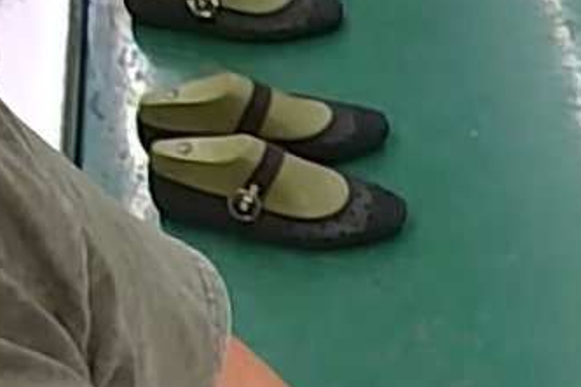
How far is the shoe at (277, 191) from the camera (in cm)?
102.0
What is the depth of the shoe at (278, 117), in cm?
107.6
